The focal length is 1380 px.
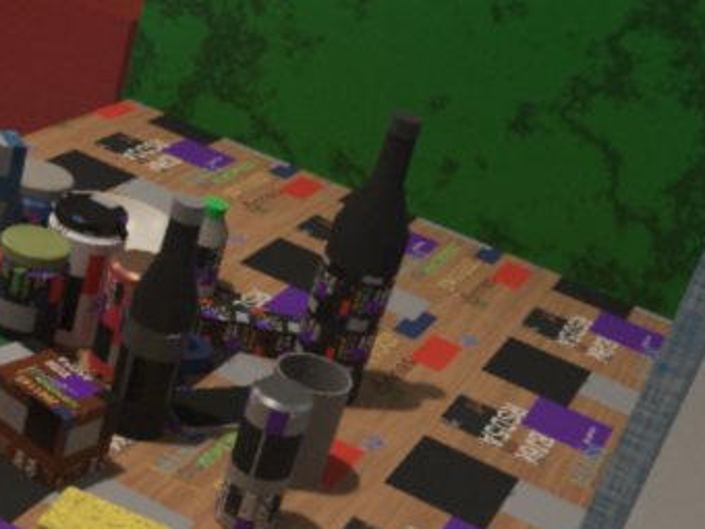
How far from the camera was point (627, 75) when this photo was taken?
1.823 meters

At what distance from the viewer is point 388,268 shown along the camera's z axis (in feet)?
4.445

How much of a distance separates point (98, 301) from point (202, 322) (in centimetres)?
13.2

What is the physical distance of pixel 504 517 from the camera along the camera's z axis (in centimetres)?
131.6

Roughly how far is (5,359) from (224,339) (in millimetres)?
330

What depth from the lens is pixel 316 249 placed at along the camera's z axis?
1.768 meters

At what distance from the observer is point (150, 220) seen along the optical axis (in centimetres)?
163.2

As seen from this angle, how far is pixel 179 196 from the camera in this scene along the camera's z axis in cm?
118.4

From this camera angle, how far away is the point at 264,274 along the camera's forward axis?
1655mm

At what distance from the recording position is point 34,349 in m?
1.194

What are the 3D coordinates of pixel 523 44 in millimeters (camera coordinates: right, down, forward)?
(218, -283, 1859)

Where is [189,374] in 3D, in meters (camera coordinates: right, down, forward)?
(-0.163, 0.110, 1.384)

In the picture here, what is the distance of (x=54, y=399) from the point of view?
1.130 metres

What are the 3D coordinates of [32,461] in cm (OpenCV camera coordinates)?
(-26.9, 16.6, 114.1)
